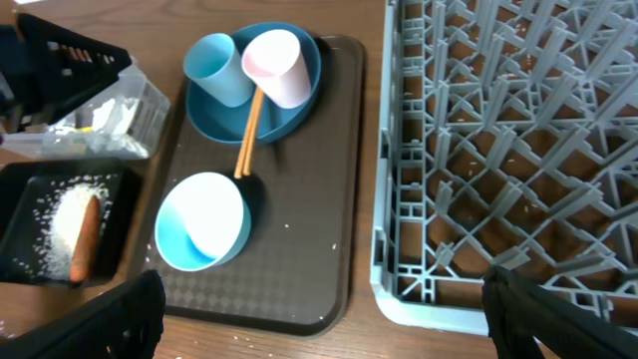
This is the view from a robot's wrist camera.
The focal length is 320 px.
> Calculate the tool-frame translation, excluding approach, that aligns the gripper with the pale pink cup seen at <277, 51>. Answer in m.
left by 0.053 metres; up by 0.046 metres
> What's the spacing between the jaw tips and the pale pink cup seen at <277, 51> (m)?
0.387 metres
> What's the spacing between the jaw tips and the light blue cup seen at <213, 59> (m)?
0.440 metres
